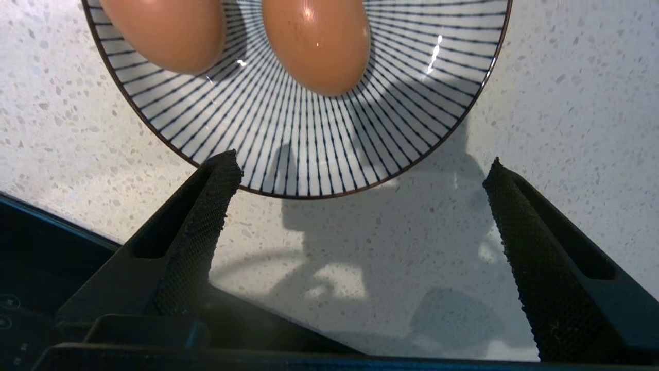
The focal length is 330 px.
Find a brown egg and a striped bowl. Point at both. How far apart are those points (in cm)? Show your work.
Brown egg: pixel (316, 29), depth ≈ 13.4 cm
Striped bowl: pixel (323, 146), depth ≈ 18.6 cm
Difference in the image plane ≈ 4.1 cm
Depth difference = 18.6 − 13.4 = 5.2 cm
Straight-line distance = √(difference in the image plane² + depth difference²) = √(4.1² + 5.2²) = 6.6 cm
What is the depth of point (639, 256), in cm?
24.7
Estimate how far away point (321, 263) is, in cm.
23.1
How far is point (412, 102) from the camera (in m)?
0.179
